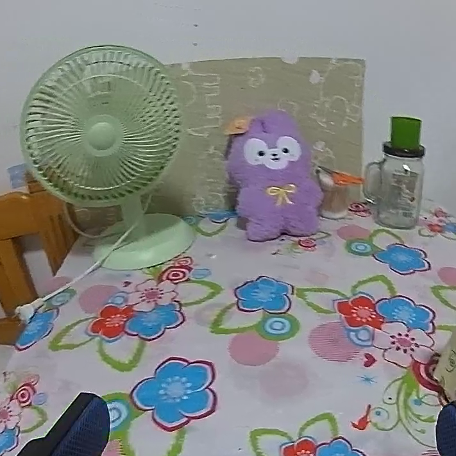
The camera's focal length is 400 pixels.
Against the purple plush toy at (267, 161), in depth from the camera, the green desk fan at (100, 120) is closer.
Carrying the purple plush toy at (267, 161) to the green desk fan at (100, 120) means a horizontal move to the left in the frame.
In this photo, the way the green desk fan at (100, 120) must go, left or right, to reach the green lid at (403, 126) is right.
